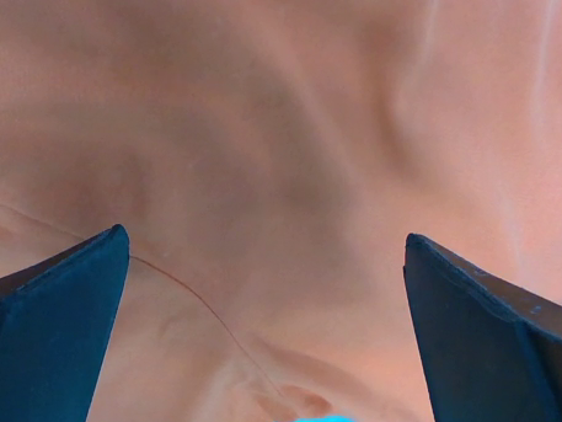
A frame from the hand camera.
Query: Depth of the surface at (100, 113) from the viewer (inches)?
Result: about 5.8 inches
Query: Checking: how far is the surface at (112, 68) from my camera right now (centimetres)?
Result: about 14.3 centimetres
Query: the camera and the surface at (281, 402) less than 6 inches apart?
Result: no
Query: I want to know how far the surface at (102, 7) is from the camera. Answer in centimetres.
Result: about 13.3 centimetres
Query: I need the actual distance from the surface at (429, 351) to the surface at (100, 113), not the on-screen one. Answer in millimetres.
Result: about 118 millimetres
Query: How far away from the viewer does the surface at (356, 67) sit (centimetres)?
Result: about 17.1 centimetres
